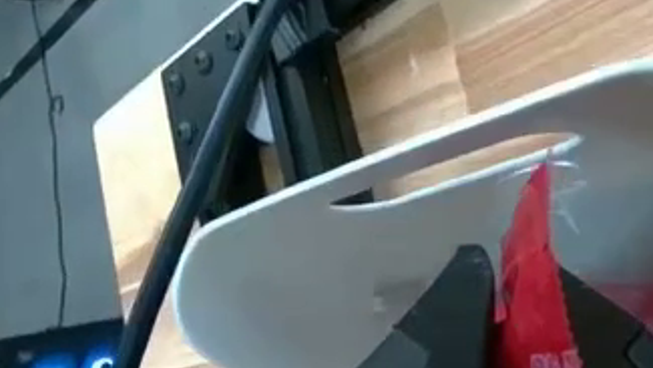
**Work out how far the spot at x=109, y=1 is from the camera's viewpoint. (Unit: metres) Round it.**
2.22 metres

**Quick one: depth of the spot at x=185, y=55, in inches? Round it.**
10 inches

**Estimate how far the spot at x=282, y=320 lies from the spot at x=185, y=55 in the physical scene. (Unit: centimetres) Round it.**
14 centimetres

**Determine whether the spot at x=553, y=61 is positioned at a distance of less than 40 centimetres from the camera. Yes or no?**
Yes

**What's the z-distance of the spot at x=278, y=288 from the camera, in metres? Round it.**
0.15 metres

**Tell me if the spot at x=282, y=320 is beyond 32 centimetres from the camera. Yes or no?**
No

